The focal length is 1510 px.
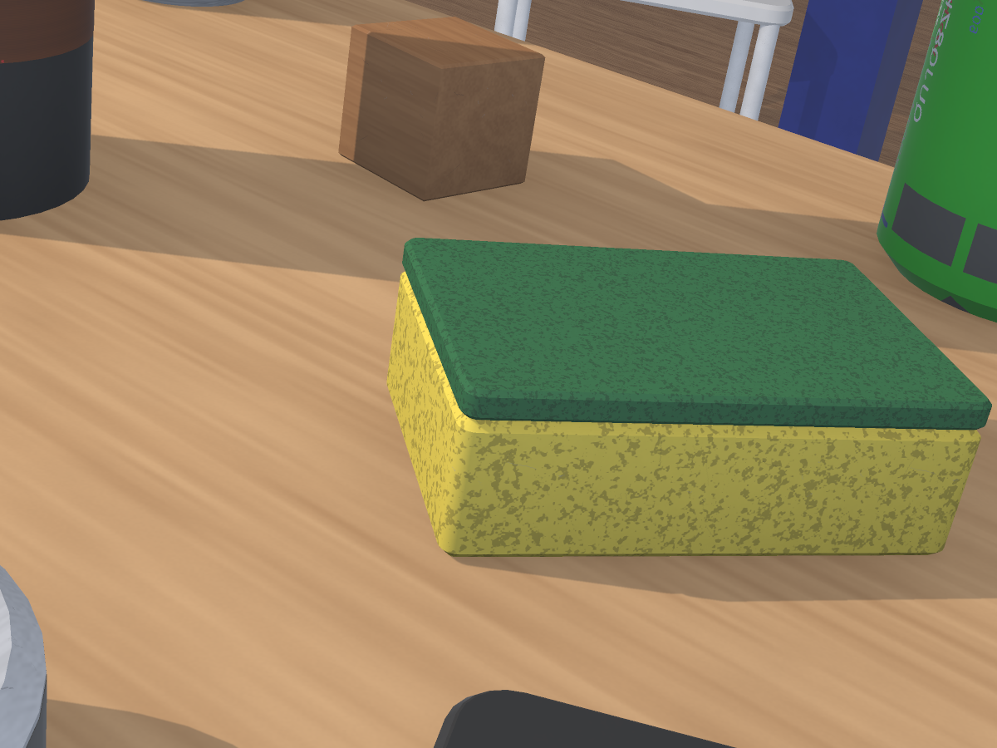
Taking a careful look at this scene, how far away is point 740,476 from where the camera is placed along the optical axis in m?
0.276

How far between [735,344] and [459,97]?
159 millimetres

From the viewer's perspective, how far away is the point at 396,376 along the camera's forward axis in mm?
314

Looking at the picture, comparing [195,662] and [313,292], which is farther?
[313,292]

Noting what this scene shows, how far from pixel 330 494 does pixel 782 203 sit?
0.772 ft

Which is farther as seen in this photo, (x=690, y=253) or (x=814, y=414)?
(x=690, y=253)

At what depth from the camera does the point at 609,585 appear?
273mm

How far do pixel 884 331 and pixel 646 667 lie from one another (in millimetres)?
94

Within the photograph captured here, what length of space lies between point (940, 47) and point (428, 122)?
14.0cm

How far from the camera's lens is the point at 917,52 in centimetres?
406.7

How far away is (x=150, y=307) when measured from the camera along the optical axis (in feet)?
1.129

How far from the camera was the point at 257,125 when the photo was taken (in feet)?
1.522

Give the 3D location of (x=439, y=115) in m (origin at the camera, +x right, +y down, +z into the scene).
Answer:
(-0.016, -0.071, 0.417)

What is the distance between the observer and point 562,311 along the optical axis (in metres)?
0.290

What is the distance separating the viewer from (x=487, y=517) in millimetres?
268

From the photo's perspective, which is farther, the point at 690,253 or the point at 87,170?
the point at 87,170

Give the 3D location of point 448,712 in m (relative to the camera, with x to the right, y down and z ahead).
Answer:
(-0.008, 0.053, 0.236)
